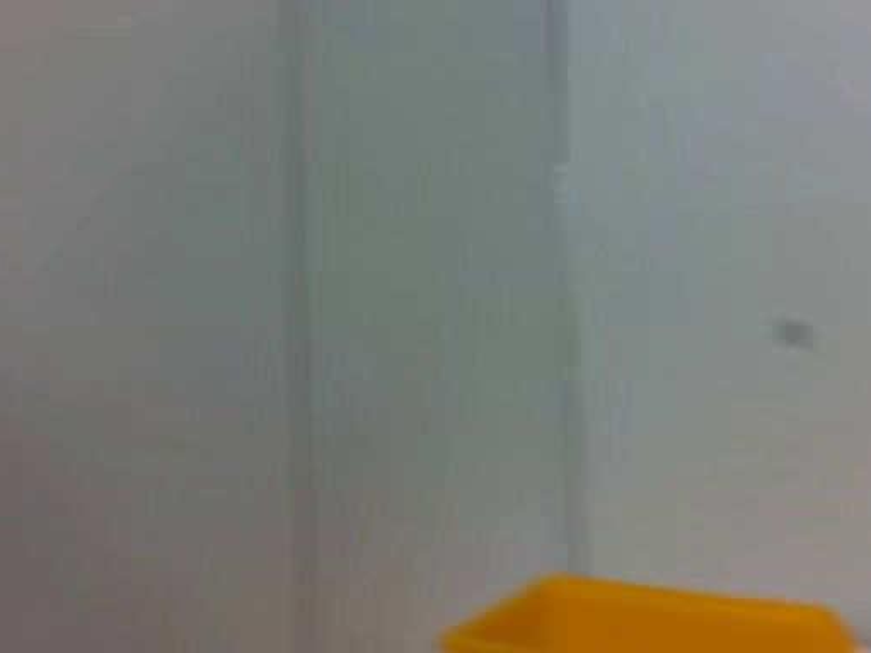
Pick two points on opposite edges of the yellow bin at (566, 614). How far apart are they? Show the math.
Actual span ≈ 20.3 cm
Opposite edges: (484, 613), (832, 613)
Span in pixels = 832 - 484 = 348 px
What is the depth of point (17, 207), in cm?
52.5
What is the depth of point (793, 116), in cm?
89.8
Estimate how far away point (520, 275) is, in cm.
91.6
